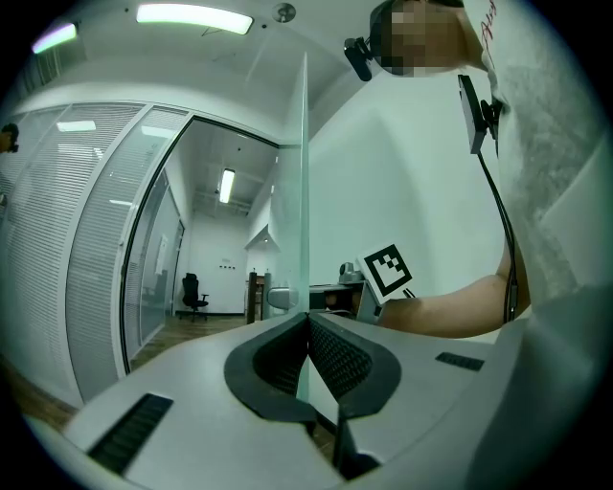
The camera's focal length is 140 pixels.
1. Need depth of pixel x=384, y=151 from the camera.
~2.0 ft
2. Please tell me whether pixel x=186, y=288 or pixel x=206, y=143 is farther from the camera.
pixel x=186, y=288
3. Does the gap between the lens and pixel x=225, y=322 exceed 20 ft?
no
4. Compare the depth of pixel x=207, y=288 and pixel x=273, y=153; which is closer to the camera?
pixel x=273, y=153
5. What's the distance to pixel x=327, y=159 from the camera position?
~3.3 ft
